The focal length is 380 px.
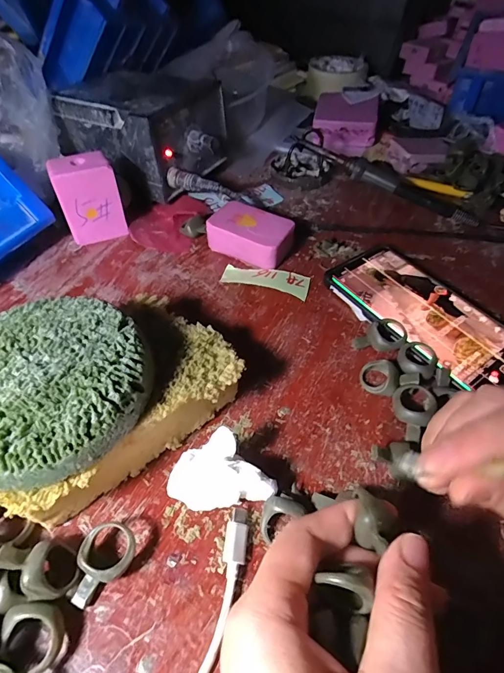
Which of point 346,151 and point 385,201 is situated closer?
point 385,201

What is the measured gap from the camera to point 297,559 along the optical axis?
144 millimetres

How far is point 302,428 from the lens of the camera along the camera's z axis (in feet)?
0.790

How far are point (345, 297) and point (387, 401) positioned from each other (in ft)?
0.308

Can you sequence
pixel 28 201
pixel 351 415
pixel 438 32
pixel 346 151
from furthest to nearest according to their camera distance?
pixel 438 32
pixel 346 151
pixel 28 201
pixel 351 415

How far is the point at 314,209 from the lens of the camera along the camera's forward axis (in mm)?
401

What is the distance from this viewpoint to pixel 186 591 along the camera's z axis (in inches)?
7.26

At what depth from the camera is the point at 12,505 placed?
0.561 feet

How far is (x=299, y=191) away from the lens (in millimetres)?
418

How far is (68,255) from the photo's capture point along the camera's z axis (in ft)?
1.134

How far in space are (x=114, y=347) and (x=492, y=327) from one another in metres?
0.269

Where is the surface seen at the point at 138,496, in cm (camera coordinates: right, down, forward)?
(-6.4, 9.0, 21.2)

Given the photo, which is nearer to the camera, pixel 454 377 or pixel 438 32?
pixel 454 377

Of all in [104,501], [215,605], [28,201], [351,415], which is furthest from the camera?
[28,201]

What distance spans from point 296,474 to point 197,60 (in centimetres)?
54.2

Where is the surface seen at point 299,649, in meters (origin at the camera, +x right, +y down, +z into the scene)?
(0.015, 0.097, 0.118)

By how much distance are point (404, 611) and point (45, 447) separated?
15.3 cm

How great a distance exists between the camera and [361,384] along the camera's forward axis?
10.29 inches

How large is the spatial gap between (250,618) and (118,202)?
1.056 feet

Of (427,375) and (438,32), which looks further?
(438,32)

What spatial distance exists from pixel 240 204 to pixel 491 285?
236 millimetres

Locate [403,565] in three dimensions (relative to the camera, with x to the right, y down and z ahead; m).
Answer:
(0.056, 0.085, 0.141)

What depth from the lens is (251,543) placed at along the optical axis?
0.648 feet
